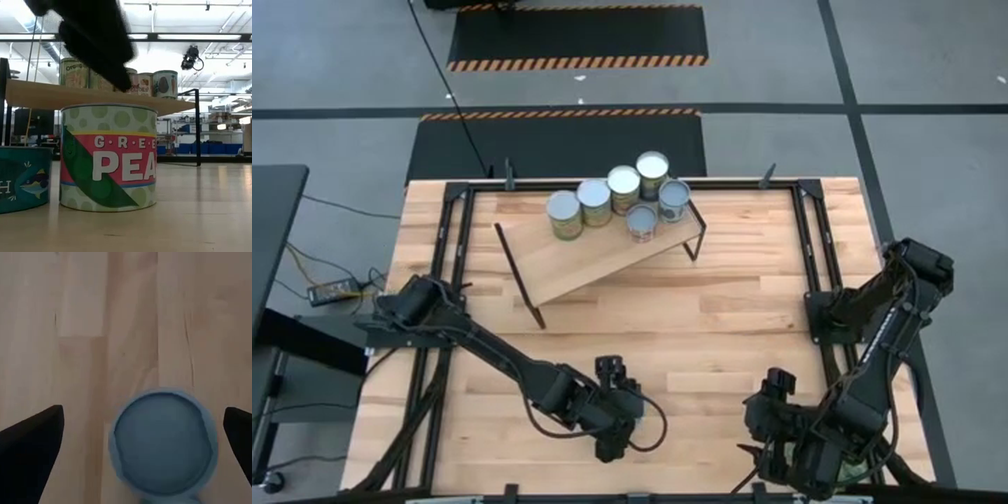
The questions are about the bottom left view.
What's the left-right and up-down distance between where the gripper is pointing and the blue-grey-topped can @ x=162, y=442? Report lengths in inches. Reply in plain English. Needs 0.4 inches right and 1.2 inches down to point at the blue-grey-topped can @ x=162, y=442.
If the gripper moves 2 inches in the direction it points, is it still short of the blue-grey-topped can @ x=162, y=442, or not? No
